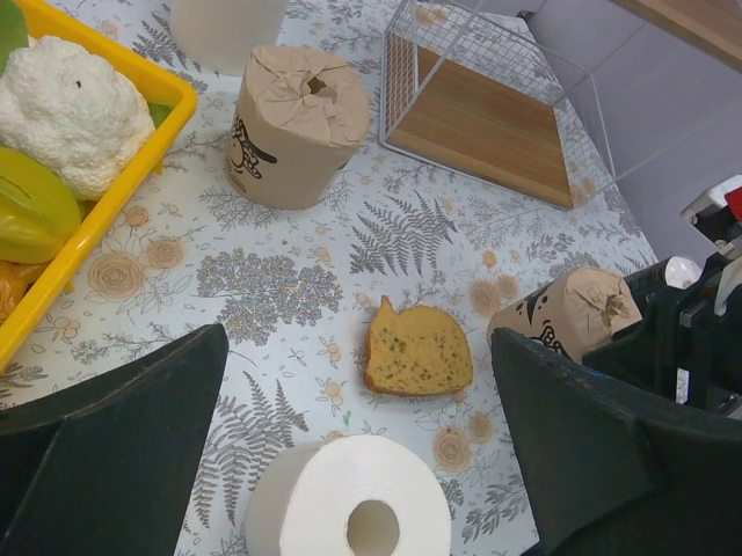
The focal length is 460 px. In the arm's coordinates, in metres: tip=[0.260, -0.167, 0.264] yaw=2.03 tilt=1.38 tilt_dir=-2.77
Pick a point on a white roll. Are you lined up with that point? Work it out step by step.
White roll: at (348, 516)
Where the gripper would land if lowered vertically: (221, 439)
Offset right in the image ≈ 0.061 m
Offset up in the image ≈ -0.052 m
Image right, in the arm's axes = (cos(yaw), sin(yaw)) = (cos(2.03), sin(2.03)) = (-0.443, 0.896)
Image up, in the arm's axes = (-sin(yaw), cos(yaw)) = (-0.896, -0.443)
Move = offset right × image right + offset up × image up = 0.061 × (-0.443, 0.896) + (-0.052) × (-0.896, -0.443) = (0.020, 0.078) m
Goal = tip + move = (0.260, -0.167) + (0.020, 0.078) = (0.280, -0.089) m
Distance to move = √(0.020² + 0.078²) = 0.081 m
Lined up (within 0.02 m)? 0.081 ≥ 0.02, so no
